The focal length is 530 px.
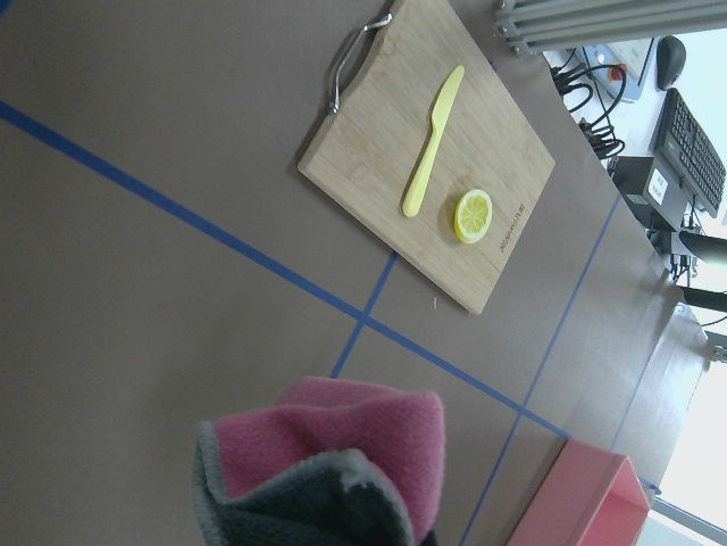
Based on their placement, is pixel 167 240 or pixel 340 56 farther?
pixel 340 56

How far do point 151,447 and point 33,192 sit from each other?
0.738ft

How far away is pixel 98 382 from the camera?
0.408 metres

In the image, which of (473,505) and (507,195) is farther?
(473,505)

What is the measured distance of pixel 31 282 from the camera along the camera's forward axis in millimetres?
367

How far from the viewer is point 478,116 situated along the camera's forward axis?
1.972ft

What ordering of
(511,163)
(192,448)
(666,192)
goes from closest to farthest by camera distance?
1. (192,448)
2. (511,163)
3. (666,192)

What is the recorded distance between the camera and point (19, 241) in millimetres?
358

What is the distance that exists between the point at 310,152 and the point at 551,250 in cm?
45.3

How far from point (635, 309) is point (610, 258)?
175mm

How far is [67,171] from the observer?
0.367 meters

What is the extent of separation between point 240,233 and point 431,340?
29.3 cm

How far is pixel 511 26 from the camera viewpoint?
597mm

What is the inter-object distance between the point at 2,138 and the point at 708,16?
575 millimetres

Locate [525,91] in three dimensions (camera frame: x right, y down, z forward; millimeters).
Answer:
(203, -232, 666)

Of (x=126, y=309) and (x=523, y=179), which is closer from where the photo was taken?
(x=126, y=309)

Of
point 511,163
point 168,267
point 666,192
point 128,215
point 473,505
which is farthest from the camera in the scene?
point 666,192

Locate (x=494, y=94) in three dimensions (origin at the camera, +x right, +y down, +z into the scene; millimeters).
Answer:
(151, -209, 612)

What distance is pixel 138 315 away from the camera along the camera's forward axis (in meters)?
0.418

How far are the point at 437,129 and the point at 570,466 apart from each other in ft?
2.167

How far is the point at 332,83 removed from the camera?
0.487 m

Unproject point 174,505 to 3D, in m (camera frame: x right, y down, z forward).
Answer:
(-0.169, 0.205, 0.472)

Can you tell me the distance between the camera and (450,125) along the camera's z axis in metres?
0.574
